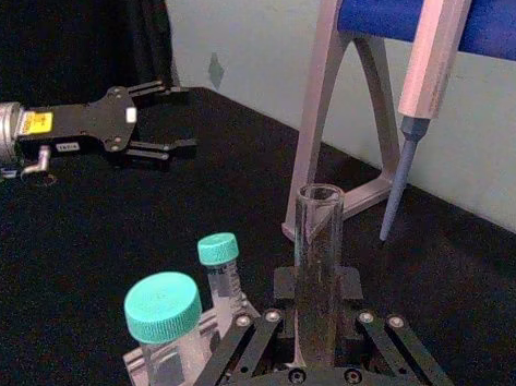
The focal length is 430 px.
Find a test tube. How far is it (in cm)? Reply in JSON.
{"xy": [316, 301], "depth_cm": 14.1}
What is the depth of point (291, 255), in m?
0.411
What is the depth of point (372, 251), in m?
0.410
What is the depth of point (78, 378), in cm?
29.9
